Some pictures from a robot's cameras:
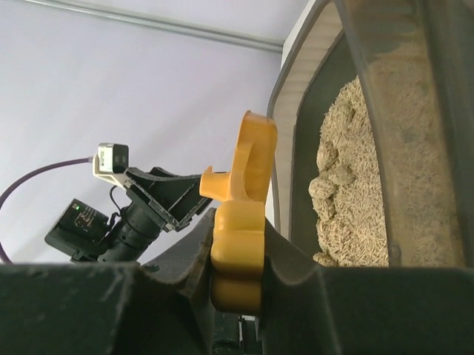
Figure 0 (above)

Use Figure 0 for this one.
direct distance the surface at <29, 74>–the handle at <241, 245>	99 cm
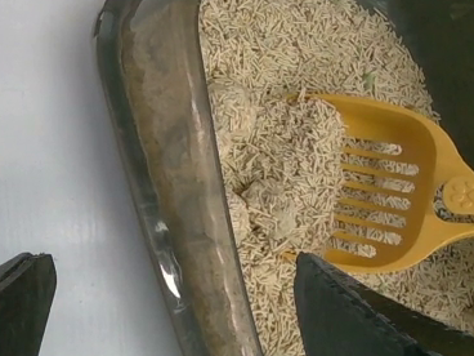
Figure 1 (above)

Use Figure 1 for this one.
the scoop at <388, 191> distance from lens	31 cm
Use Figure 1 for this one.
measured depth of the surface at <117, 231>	29 cm
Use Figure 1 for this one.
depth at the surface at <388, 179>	31 cm
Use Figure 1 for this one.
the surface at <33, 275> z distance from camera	13 cm
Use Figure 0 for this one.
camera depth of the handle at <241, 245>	9 cm
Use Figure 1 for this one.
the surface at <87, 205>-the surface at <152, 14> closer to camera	The surface at <152, 14>
